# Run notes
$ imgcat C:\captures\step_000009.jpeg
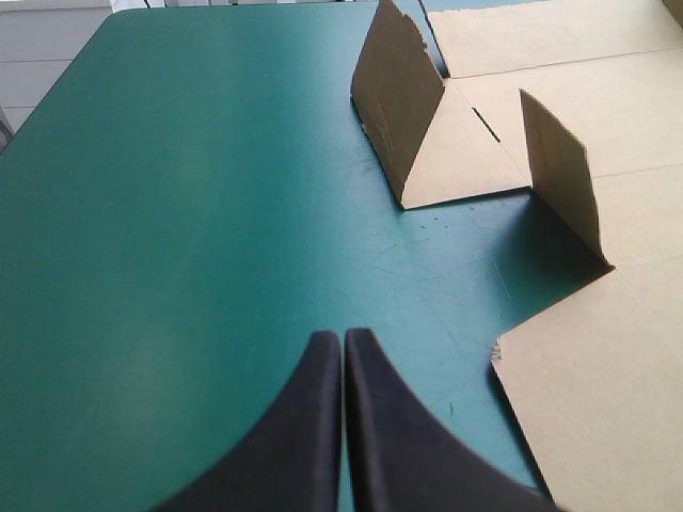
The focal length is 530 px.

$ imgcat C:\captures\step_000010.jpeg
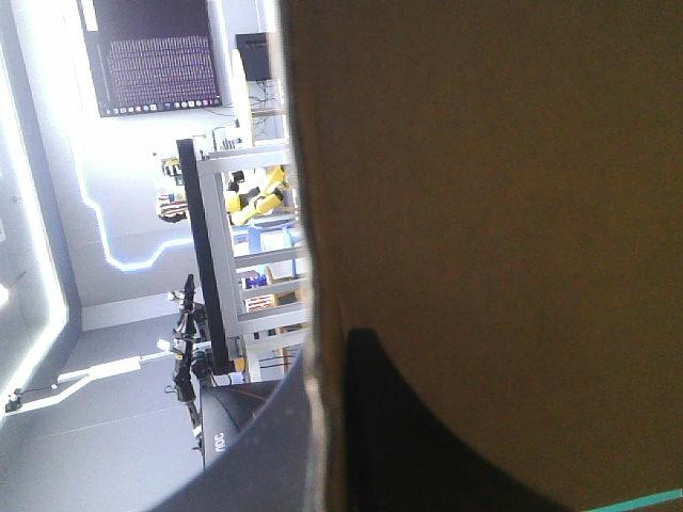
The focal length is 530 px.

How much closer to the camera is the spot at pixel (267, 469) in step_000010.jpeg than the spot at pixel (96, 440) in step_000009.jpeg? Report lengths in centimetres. 21.2
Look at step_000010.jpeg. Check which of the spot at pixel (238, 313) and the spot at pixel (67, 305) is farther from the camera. spot at pixel (67, 305)
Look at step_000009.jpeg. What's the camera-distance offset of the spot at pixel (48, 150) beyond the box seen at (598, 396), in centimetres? 19.3
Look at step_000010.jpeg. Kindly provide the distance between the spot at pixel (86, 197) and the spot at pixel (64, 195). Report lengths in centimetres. 18.1
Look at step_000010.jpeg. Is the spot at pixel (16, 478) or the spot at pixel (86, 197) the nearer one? spot at pixel (16, 478)
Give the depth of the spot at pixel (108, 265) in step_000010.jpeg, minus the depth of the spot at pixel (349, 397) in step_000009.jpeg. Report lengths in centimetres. 480.8
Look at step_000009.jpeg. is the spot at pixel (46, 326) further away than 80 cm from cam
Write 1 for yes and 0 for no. 0
